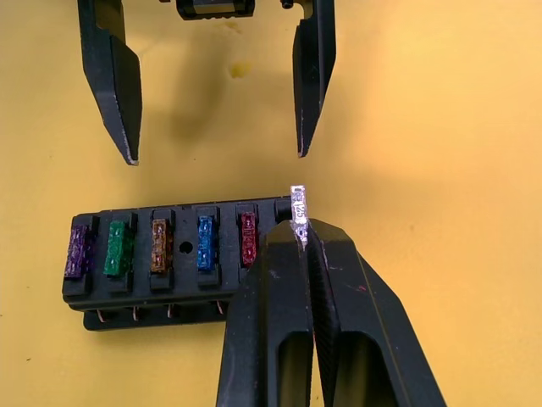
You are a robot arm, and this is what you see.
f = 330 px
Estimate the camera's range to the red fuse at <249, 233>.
The photo places the red fuse at <249, 233> at a depth of 116 mm.
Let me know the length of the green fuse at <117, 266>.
The actual length of the green fuse at <117, 266> is close to 19 mm.
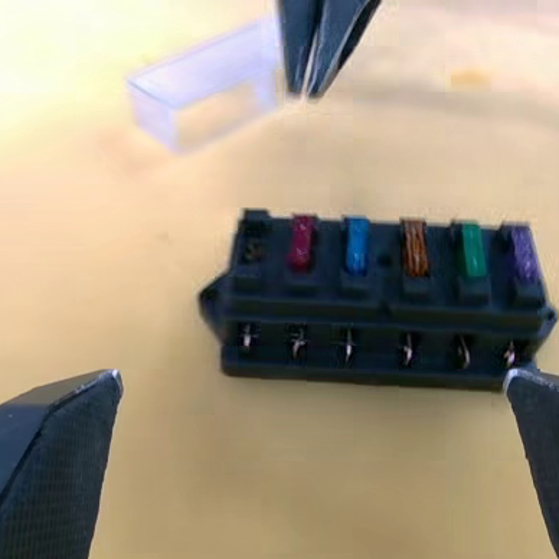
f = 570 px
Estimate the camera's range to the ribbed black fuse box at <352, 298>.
The photo places the ribbed black fuse box at <352, 298> at a depth of 157 mm.
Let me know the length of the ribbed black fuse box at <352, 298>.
The actual length of the ribbed black fuse box at <352, 298> is close to 106 mm.
